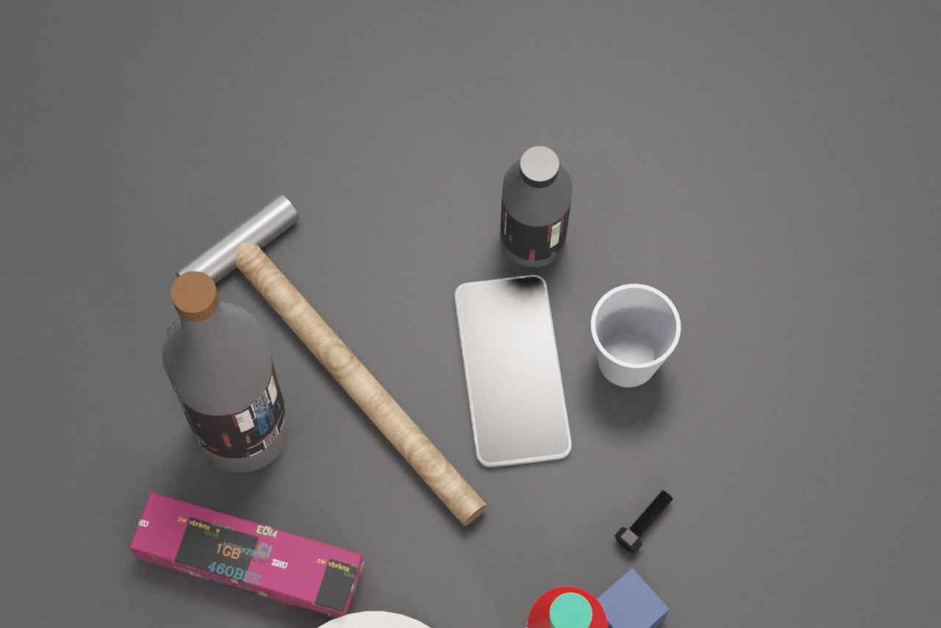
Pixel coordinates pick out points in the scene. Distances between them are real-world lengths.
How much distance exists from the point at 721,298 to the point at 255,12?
1.593ft

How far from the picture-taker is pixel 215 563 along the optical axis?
1.453 metres

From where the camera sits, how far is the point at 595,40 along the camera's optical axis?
1660 millimetres

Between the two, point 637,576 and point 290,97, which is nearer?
point 637,576

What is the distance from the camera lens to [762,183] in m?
1.611

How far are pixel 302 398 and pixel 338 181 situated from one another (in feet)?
0.647

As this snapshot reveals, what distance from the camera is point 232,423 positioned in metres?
1.398

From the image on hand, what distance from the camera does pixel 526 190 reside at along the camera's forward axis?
1473mm

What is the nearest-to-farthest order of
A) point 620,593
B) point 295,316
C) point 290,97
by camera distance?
point 620,593
point 295,316
point 290,97

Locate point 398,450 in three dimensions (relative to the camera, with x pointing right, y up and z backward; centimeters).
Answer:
(-5.8, -11.0, -151.0)

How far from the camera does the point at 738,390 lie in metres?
1.544

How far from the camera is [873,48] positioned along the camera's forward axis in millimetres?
1658

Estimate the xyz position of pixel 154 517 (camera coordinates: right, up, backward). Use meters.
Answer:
(-0.247, -0.159, -1.466)

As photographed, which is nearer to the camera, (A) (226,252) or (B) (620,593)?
(B) (620,593)

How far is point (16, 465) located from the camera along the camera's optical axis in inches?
59.76

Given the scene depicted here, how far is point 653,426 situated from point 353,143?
35.8 centimetres

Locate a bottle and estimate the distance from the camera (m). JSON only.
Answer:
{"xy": [224, 377], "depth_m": 1.329}

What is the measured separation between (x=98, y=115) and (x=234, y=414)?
0.382 m

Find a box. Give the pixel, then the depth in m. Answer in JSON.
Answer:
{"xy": [248, 556], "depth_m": 1.456}
